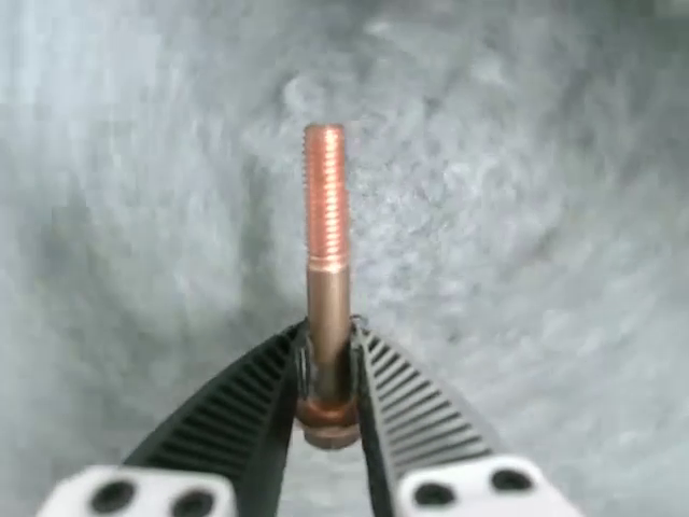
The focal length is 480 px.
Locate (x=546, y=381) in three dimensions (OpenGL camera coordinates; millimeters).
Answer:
(64, -39, -153)

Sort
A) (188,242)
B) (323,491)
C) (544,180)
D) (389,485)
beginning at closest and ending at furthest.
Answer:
(389,485) → (544,180) → (188,242) → (323,491)

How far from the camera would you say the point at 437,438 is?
85mm

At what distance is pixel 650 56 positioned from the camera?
120 mm

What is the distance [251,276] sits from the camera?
156mm

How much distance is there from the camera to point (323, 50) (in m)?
0.130

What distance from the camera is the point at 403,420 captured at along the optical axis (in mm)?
91

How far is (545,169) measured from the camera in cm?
13.2

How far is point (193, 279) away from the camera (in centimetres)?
16.0

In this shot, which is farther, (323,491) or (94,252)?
(323,491)

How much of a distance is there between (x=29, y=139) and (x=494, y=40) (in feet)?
0.460

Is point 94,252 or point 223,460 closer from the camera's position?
point 223,460

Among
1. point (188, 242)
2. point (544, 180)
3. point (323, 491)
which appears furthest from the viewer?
point (323, 491)

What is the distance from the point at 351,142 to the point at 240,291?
0.197 ft

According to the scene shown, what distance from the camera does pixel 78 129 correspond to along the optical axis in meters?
0.148

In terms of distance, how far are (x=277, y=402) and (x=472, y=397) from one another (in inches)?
3.27

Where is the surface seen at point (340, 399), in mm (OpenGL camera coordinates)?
(-1, -34, -119)

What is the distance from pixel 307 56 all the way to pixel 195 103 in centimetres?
3.5

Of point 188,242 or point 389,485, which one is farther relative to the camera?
point 188,242

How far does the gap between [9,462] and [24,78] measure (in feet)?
0.524

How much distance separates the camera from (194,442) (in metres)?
0.088

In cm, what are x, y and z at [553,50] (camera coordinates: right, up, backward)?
(5.3, 5.2, -12.2)

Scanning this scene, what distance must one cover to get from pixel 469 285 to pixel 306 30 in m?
0.085
